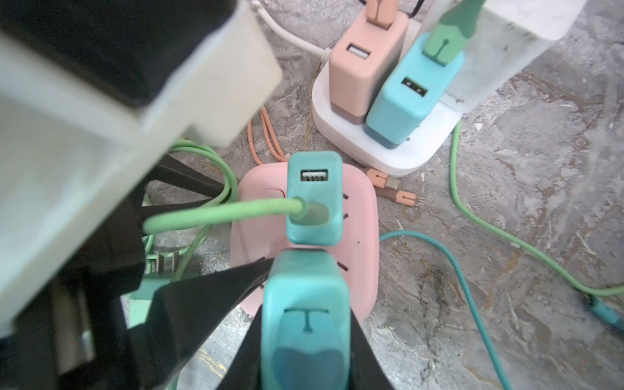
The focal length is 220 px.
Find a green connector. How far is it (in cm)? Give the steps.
Position in the image: (456, 29)
Edges: (440, 19), (471, 37)
Apparent size = √((471 − 440)² + (37 − 19)²) = 36 px
Real size ≈ 1.4 cm
Distance = focal length × real size ÷ apparent size = 220 × 1.4 ÷ 36 = 8.6 cm
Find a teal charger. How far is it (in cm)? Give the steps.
Position in the image: (419, 80)
Edges: (390, 75), (433, 106)
Apparent size = √((433 − 390)² + (106 − 75)²) = 53 px
Real size ≈ 2.5 cm
Distance = focal length × real size ÷ apparent size = 220 × 2.5 ÷ 53 = 10.4 cm
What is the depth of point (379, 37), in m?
0.108
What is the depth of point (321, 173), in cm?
9.8
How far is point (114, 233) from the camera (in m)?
0.070
